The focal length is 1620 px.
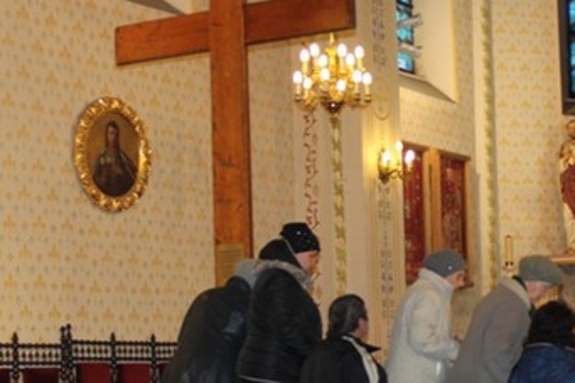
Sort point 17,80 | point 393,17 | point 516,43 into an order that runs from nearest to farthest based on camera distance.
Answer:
1. point 17,80
2. point 393,17
3. point 516,43

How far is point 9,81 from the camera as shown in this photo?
1309 cm

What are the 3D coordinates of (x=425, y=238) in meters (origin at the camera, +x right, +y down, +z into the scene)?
(1.69, 0.57, 19.69)

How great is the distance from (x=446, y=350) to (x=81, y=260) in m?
5.58

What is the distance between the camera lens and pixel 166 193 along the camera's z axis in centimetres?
1475

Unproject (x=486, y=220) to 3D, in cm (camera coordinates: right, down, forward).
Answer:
(259, 37, 2097)

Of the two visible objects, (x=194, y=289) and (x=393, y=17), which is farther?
(x=393, y=17)

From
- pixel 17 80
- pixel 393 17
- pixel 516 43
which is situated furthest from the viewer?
pixel 516 43

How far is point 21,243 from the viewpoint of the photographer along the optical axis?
42.6 feet

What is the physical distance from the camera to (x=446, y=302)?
28.7 ft

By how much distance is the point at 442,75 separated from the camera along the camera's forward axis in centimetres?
2066

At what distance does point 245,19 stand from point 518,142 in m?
10.7

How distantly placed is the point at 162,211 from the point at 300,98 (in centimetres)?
163

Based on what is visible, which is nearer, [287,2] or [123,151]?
[287,2]

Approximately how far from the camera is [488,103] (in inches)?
833

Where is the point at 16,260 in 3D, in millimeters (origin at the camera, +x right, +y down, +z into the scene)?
(-2124, 547, 12903)

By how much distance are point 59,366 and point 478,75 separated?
31.7ft

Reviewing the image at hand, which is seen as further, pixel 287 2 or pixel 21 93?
pixel 21 93

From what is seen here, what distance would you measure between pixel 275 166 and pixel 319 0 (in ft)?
18.0

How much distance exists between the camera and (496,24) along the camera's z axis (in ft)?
70.5

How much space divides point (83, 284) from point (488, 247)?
8499 mm

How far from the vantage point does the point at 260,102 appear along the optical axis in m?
16.1

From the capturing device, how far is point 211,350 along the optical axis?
30.5ft
